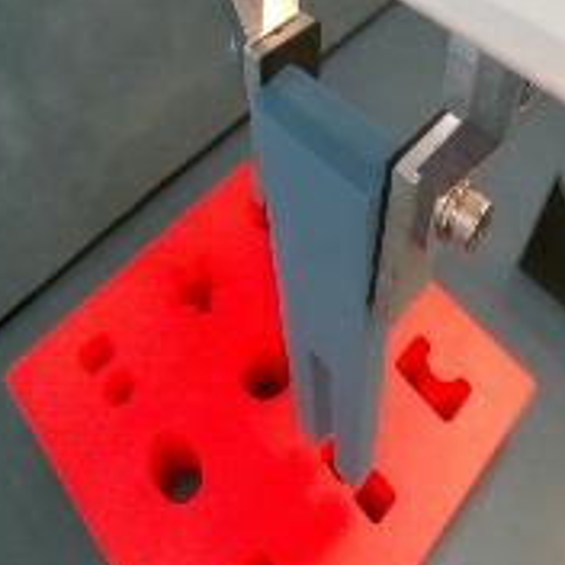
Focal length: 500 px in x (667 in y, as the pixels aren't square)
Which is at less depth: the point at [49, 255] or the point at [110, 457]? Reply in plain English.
Checking the point at [49, 255] against the point at [110, 457], the one with less depth is the point at [110, 457].
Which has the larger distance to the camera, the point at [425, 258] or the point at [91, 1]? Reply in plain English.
Comparing how far the point at [425, 258] and the point at [91, 1] are from the camera, the farther is the point at [91, 1].
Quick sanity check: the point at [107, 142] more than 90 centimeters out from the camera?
No
